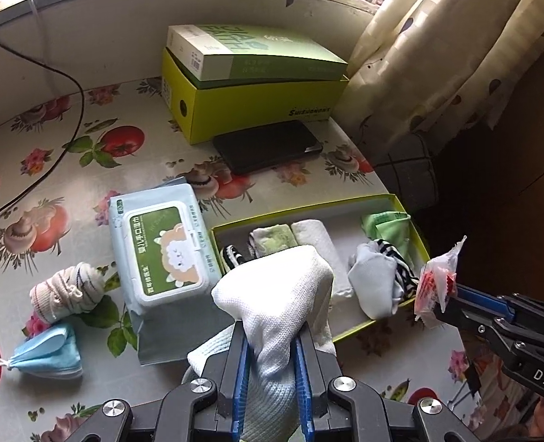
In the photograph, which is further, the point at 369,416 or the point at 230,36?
the point at 230,36

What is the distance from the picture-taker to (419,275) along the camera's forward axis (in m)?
0.380

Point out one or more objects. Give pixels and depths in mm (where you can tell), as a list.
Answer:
- yellow-green box (252, 96): 373 mm
- blue face mask (48, 352): 187 mm
- black phone (268, 146): 419 mm
- yellow-green tray (418, 232)
- cable (37, 183)
- white cloth (277, 299): 105 mm

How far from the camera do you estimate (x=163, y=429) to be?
0.176 feet

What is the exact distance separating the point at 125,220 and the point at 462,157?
102.4cm

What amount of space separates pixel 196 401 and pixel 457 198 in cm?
108.5

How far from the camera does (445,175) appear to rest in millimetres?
878

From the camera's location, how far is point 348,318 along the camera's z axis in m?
0.317

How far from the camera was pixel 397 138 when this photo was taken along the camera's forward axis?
1.783 ft

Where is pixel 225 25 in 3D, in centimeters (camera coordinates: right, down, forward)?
(-7.1, -31.7, 37.5)

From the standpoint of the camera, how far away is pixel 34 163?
1.008 feet

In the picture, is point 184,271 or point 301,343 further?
point 184,271

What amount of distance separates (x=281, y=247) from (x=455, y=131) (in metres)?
0.819

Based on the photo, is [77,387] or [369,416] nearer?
[369,416]

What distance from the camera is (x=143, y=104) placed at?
1.369 feet

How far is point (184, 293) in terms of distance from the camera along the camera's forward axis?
0.220 meters

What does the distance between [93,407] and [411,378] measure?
0.381 meters

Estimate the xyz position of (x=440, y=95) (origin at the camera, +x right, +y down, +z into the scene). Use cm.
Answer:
(33.9, -26.8, 46.6)
